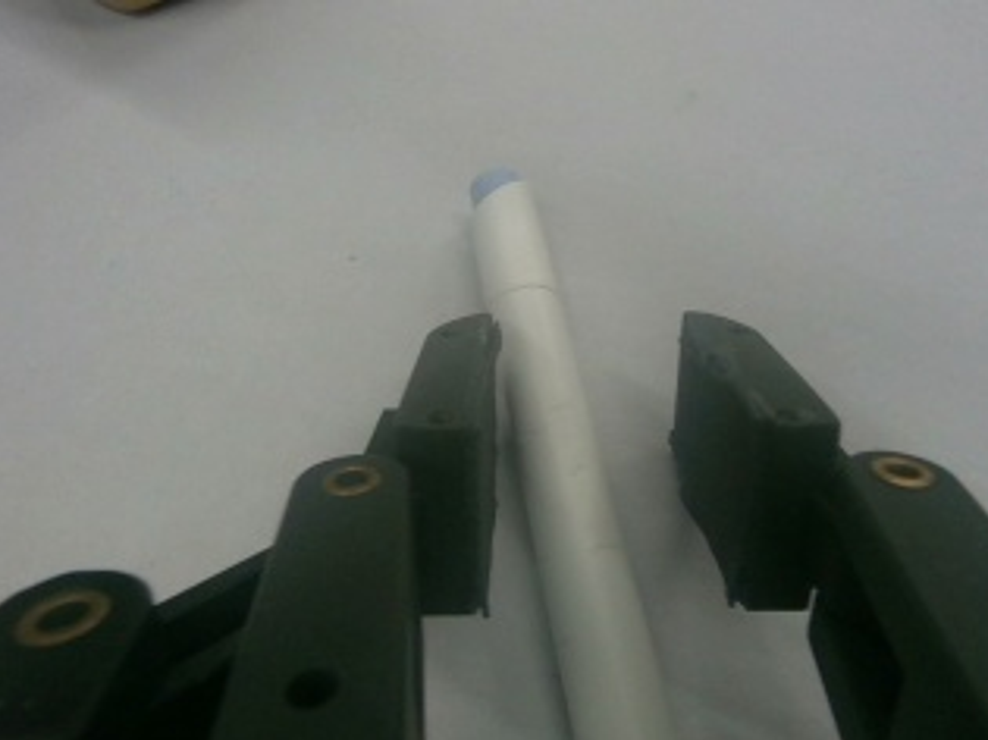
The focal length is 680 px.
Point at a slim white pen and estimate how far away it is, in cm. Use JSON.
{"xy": [619, 713], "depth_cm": 8.7}
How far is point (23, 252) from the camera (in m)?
0.126
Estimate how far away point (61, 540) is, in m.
0.100
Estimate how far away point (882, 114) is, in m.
0.149
